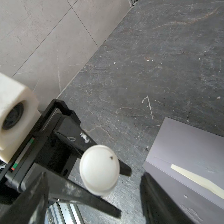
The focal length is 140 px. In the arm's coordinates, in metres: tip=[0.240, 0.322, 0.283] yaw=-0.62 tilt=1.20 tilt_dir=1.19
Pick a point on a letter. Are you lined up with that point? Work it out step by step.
Letter: pixel (214, 190)
Going straight down, the gripper lands at: (93, 178)
Offset right in the picture ≈ 0.085 m
Offset up in the picture ≈ 0.013 m (measured parallel to the ground, though from here the point appears below the landing spot)
Picture right, in the arm's axes = (cos(yaw), sin(yaw)) = (cos(-0.62), sin(-0.62)) = (0.814, -0.581)
Picture up, in the arm's axes = (-sin(yaw), cos(yaw)) = (0.581, 0.814)
Move = offset right × picture right + offset up × picture up = 0.085 × (0.814, -0.581) + 0.013 × (0.581, 0.814) = (0.077, -0.039) m
Target = tip + move = (0.240, 0.322) + (0.077, -0.039) = (0.317, 0.283) m
Distance to move = √(0.077² + (-0.039)²) = 0.086 m
Lined up (within 0.02 m)? 0.086 ≥ 0.02, so no
